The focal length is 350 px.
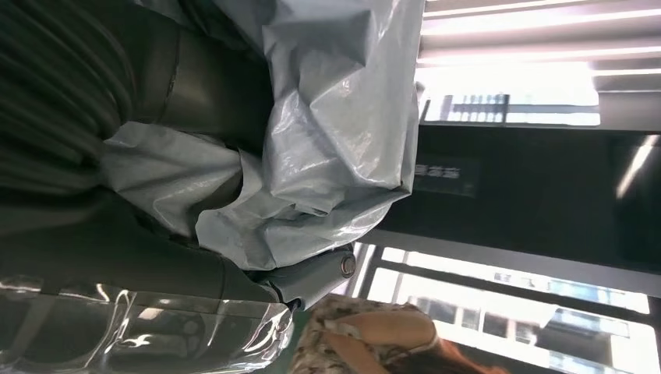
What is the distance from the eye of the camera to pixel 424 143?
41.0 centimetres
